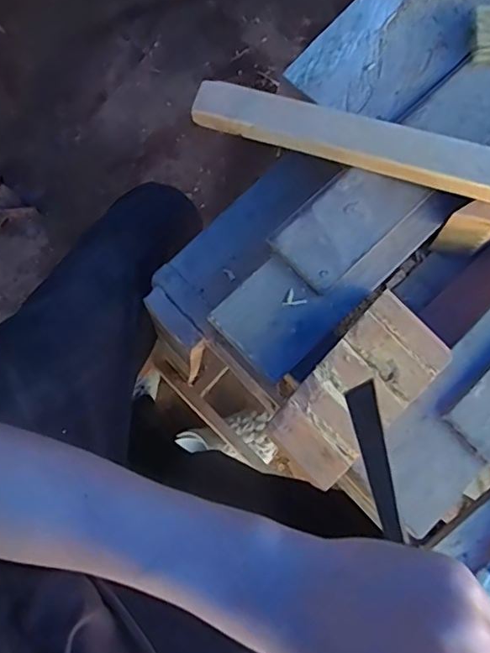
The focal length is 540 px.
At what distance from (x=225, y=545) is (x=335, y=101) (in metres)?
0.40

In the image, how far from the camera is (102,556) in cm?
28.4

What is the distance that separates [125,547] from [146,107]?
1126 mm

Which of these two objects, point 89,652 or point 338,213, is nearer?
point 89,652

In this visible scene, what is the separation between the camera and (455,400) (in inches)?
17.63

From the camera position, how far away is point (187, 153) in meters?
1.19

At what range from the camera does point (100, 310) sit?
1.707 feet

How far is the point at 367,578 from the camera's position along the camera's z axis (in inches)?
10.00

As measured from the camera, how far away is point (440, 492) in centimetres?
43.8

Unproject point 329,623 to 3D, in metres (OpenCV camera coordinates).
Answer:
(0.036, 0.128, 0.247)

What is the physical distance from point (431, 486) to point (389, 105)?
33.2cm

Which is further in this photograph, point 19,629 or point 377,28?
point 377,28

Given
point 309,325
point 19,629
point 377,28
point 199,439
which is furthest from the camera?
point 199,439

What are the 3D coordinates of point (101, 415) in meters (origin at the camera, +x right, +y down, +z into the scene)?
(-0.138, 0.084, 0.508)

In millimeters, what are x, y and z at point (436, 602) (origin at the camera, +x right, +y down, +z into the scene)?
(78, 113, 238)

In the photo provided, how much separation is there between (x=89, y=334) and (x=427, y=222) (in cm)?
32.6

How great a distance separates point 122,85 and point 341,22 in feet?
2.76

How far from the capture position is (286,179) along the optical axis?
0.52 metres

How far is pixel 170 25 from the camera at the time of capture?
1.23 meters

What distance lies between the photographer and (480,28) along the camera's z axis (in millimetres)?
490

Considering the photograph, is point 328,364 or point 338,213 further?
point 338,213

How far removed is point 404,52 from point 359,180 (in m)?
0.15

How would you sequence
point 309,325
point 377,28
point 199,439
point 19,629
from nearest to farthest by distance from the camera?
point 19,629, point 309,325, point 377,28, point 199,439
